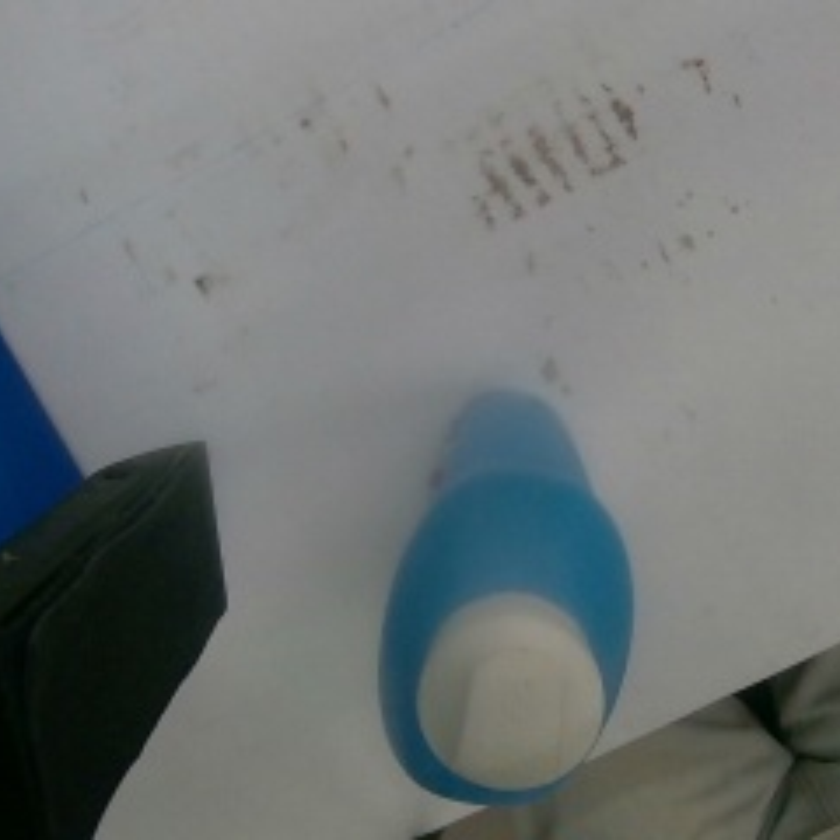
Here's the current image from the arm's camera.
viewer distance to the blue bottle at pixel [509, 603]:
0.14 m
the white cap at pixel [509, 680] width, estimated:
0.03 m
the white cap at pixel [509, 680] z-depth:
0.13 m
